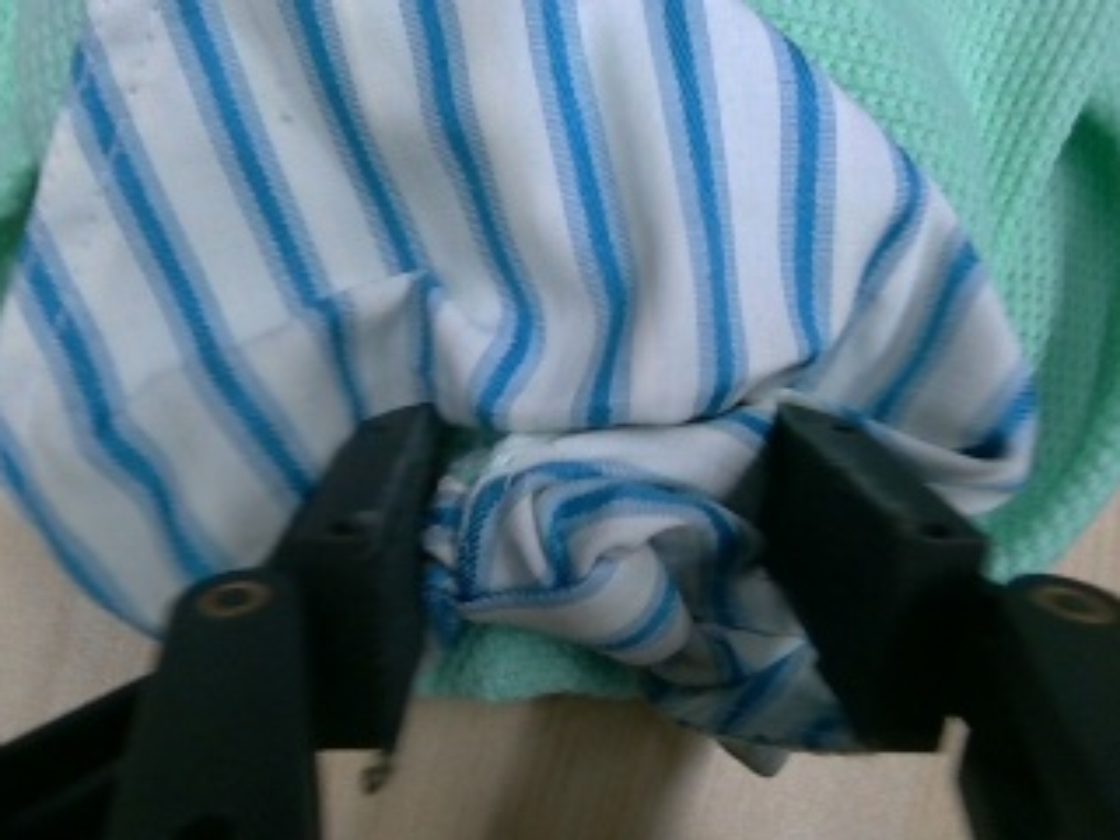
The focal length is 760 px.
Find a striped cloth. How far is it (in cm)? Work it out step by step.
Pixel: (537, 215)
Edges: (26, 237), (1033, 427)
Span in the image = sqrt((1033 - 26)^2 + (427 - 237)^2) = 1025 px
Actual span ≈ 11.5 cm
Distance from the camera = focal length * actual span / span in the image = 760 * 11.5 / 1025 = 8.5 cm
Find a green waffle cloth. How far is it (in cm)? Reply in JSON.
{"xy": [1016, 92], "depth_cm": 11.0}
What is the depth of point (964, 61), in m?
0.108
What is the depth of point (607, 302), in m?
0.084
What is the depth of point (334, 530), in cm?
6.9
